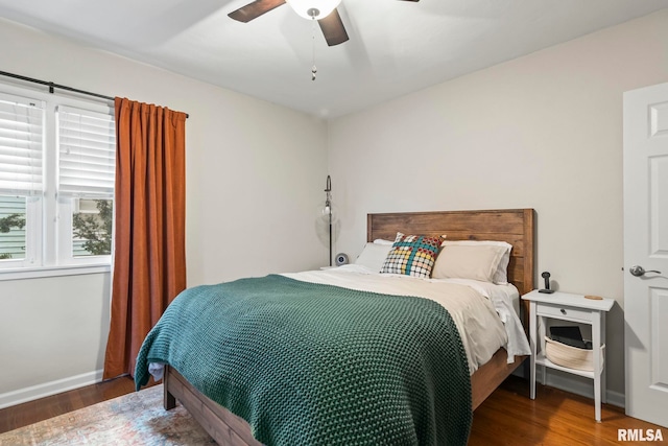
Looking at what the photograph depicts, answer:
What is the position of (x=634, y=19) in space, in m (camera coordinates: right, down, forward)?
(1.98, -1.34, 2.16)

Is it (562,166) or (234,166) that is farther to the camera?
(234,166)

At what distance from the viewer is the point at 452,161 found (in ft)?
10.1

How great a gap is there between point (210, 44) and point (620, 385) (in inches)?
147

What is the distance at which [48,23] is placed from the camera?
2.22 m

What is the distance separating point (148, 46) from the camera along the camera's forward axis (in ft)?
8.24

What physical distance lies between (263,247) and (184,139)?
1339mm

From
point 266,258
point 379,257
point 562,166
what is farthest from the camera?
point 266,258

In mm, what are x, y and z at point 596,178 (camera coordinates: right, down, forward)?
(1838, -314, 2295)

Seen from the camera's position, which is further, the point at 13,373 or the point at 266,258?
the point at 266,258

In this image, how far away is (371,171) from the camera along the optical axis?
3.77 metres

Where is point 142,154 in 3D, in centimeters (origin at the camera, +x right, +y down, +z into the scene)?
(-155, -56, 265)

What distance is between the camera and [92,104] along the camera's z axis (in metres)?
2.54

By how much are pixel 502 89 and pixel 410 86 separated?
0.83 m

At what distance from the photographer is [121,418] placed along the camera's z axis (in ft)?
6.61

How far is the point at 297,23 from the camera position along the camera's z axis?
2215 millimetres

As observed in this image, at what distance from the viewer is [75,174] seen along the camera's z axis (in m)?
2.51

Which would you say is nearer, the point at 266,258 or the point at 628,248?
the point at 628,248

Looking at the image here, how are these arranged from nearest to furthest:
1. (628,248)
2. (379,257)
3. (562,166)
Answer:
(628,248)
(562,166)
(379,257)

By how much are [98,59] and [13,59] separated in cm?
51

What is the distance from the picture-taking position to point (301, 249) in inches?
157

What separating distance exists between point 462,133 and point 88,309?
11.3 ft

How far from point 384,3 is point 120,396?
10.3 ft
